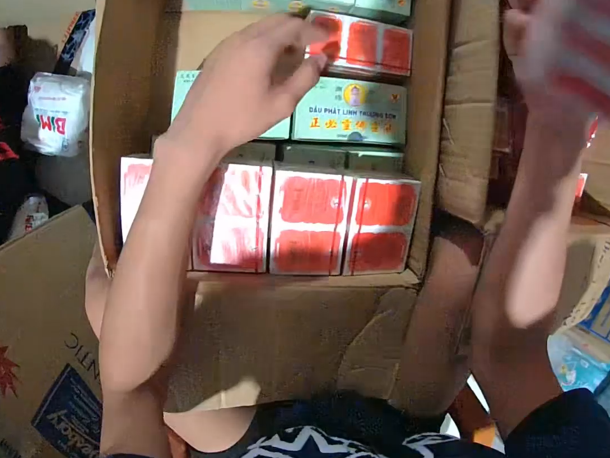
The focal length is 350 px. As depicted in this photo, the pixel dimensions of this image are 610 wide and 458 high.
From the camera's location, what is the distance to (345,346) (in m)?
0.389

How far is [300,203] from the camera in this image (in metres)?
0.347

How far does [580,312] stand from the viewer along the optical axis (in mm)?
363

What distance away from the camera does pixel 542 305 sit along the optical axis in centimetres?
24.6

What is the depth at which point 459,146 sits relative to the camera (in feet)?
0.993

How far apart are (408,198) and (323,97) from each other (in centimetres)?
15.0

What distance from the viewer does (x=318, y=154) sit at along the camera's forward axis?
15.14 inches

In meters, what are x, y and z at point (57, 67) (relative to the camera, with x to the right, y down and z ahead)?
(-0.725, -0.414, 0.706)

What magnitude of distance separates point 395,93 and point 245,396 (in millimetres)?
403

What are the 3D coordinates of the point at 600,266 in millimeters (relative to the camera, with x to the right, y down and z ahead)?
(386, 61, 333)

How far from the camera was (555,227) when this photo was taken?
9.16 inches

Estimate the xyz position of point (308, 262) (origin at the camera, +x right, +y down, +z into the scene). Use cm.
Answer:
(0.4, 3.6, 37.0)

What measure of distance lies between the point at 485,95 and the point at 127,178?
0.353 m

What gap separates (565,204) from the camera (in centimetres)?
22.7

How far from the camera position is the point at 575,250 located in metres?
0.306
